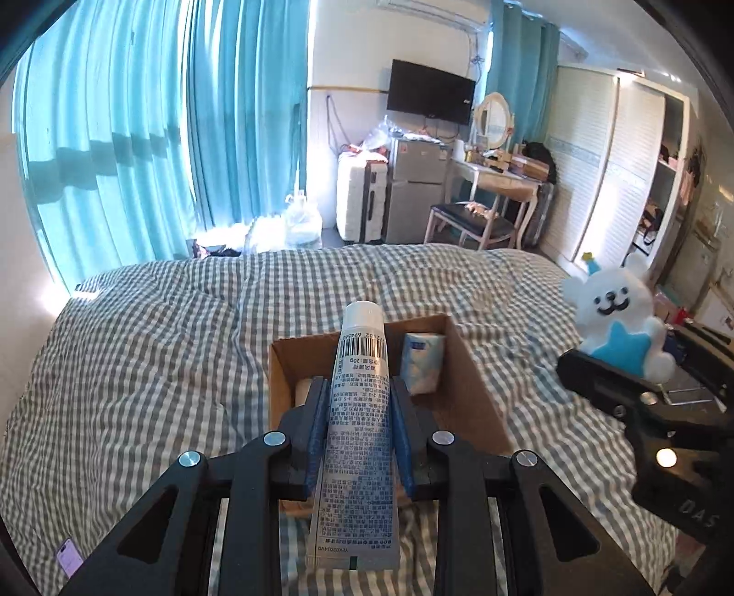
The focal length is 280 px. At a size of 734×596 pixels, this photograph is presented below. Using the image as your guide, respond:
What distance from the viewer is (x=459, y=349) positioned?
0.319m

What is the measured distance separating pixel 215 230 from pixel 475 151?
2264 mm

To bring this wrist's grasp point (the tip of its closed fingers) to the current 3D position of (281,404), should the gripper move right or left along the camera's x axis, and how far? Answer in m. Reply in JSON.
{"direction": "left", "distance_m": 0.083}

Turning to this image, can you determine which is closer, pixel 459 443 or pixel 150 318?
pixel 459 443

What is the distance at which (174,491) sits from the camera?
0.172 feet

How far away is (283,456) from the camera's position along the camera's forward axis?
2.90 inches

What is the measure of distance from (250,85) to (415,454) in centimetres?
236.1

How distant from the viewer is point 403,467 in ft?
0.249

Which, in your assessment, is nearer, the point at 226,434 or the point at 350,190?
the point at 226,434

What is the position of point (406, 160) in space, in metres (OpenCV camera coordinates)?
(0.338, -1.053, 1.698)

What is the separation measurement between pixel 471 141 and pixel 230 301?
2.330 meters

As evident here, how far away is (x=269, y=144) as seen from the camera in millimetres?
1826

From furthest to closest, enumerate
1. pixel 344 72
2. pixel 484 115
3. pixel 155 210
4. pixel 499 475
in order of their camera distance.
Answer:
pixel 484 115, pixel 344 72, pixel 155 210, pixel 499 475

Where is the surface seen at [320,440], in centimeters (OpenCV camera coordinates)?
(-1.2, 4.3, 9.0)

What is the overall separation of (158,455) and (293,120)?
2.262m

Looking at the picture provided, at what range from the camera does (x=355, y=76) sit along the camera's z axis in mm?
1527

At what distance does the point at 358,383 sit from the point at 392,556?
2.62 inches

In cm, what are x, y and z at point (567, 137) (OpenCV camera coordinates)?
(201.0, -169.6, 171.3)

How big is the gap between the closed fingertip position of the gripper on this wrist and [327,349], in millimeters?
206

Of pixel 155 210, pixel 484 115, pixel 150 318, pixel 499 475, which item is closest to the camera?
pixel 499 475

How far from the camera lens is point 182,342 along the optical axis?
0.384 m

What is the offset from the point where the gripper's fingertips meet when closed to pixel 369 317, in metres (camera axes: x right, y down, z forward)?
(0.006, -0.033, 0.001)

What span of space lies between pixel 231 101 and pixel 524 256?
7.063 feet

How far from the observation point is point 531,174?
1.827m

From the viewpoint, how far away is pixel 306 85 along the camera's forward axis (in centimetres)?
157.2

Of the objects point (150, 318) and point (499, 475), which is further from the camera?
point (150, 318)

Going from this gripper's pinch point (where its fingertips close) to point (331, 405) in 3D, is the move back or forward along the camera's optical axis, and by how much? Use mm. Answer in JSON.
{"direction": "back", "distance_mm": 24}
